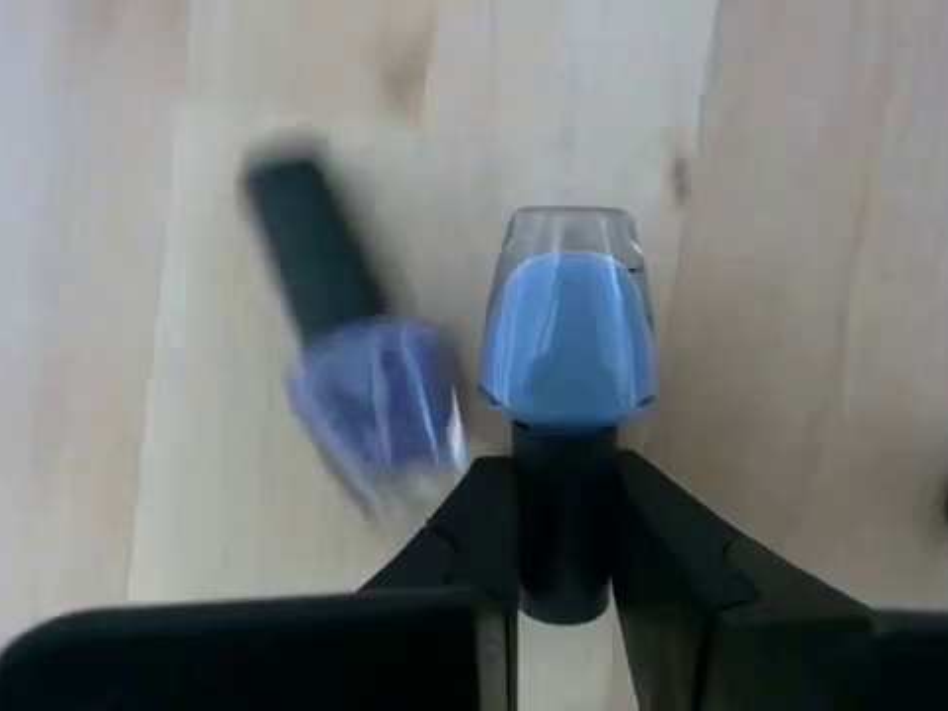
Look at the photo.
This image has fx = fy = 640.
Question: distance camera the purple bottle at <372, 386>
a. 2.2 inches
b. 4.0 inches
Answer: b

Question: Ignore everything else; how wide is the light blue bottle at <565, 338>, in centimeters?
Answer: 2.1 centimeters

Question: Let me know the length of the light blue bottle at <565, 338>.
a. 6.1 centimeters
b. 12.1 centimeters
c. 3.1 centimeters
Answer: c

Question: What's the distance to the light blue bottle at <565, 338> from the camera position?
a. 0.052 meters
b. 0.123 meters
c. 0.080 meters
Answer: c

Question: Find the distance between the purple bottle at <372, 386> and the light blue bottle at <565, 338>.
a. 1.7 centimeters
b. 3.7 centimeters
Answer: b

